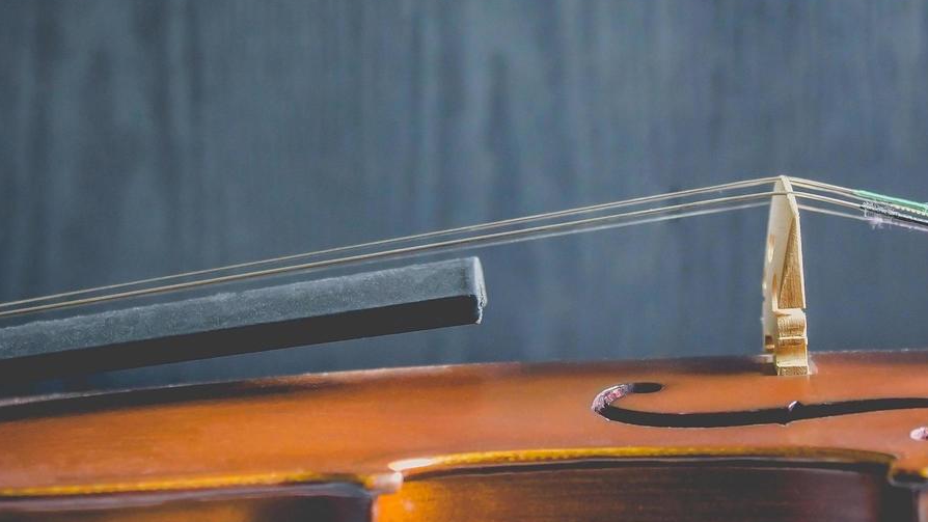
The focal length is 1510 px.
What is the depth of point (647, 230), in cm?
29.8
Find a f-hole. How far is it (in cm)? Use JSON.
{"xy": [789, 413], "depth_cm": 23.0}
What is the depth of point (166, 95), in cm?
29.1
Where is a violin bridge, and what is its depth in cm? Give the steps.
Pixel: (785, 286)
Edges: (782, 176), (788, 376)
Apparent size = sqrt((788 - 782)^2 + (376 - 176)^2) = 200 px
Physical size ≈ 3.5 cm
Distance from the camera = focal length * physical size / apparent size = 1510 * 3.5 / 200 = 26.4 cm
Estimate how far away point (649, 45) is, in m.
0.29
